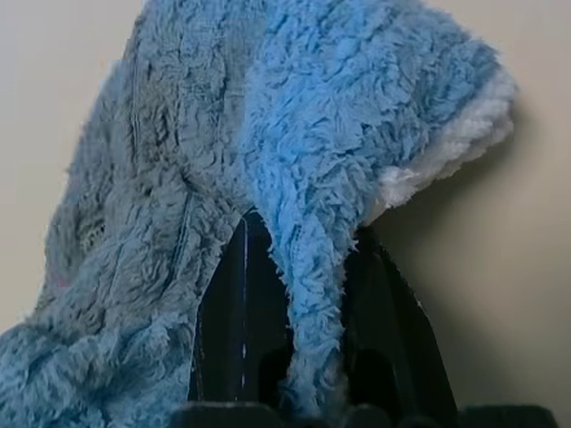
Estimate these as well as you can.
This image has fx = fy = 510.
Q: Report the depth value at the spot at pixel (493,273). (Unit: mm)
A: 127 mm.
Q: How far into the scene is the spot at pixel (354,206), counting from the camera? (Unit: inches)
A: 4.0 in.
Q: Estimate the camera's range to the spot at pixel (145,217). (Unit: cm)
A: 12.9 cm.
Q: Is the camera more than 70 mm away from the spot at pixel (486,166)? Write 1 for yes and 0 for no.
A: 1
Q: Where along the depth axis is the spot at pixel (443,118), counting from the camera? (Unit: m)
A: 0.114 m.
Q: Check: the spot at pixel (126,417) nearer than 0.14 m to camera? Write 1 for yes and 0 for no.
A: 1
